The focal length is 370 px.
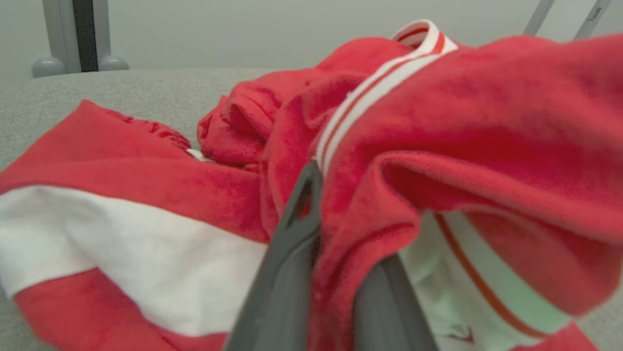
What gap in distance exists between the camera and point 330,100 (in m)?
0.117

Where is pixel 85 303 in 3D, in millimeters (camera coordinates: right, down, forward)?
(-75, 43, 127)

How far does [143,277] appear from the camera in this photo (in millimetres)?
117

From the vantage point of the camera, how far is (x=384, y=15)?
71.5 cm

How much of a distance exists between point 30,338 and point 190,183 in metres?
0.082

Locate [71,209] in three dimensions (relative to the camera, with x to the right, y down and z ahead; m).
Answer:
(-0.083, 0.012, 0.131)

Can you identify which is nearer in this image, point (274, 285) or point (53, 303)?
point (274, 285)

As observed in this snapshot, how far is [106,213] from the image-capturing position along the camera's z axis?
125 millimetres

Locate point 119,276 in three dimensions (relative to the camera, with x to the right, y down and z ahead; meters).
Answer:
(-0.061, 0.032, 0.120)

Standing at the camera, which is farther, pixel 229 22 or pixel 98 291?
pixel 229 22

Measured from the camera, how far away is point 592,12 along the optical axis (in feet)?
2.689

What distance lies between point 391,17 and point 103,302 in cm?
74.4

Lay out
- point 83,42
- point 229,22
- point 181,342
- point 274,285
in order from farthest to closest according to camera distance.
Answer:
point 229,22 → point 83,42 → point 181,342 → point 274,285

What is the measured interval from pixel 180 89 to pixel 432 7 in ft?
2.182

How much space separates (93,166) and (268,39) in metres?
0.550

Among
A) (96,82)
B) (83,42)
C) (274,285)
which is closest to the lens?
(274,285)

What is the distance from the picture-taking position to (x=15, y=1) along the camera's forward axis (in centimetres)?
43.5

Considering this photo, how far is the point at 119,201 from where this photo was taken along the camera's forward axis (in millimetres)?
128

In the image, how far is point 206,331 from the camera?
0.113 m

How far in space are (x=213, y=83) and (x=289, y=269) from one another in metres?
0.281

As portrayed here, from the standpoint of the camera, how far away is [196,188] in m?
0.133

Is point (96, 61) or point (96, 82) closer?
point (96, 82)

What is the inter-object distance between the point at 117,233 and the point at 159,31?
1.662 feet
